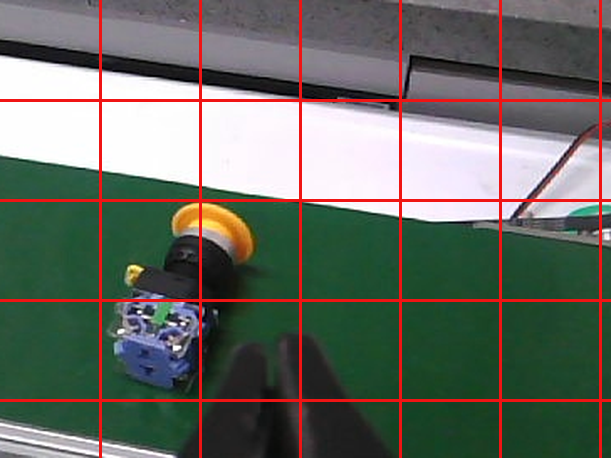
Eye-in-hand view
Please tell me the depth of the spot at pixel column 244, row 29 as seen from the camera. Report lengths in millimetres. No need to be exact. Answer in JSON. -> {"estimate_mm": 560}
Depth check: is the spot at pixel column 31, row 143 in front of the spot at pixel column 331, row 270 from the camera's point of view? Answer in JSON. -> {"estimate": false}
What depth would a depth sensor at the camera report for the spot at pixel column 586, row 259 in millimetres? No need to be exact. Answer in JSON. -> {"estimate_mm": 405}
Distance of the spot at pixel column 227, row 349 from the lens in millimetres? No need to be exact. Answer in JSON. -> {"estimate_mm": 352}
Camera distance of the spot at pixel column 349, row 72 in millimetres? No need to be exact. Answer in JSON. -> {"estimate_mm": 591}
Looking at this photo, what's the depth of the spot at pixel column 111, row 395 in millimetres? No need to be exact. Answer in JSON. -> {"estimate_mm": 333}
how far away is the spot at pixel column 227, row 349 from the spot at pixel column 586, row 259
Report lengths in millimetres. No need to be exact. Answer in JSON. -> {"estimate_mm": 179}
